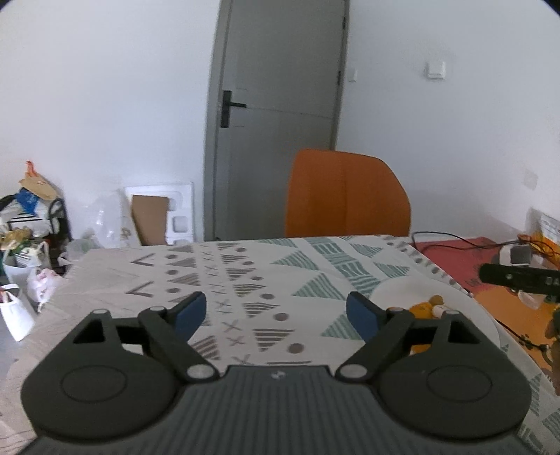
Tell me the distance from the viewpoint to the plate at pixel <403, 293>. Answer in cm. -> It's about 35.0 cm away.
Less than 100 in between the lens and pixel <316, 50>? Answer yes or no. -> yes
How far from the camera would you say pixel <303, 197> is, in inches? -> Around 28.5 in.
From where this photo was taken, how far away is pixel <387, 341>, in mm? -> That's 73 mm.
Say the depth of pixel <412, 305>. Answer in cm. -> I'd say 34.2 cm.
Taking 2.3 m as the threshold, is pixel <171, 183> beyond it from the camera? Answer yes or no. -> no
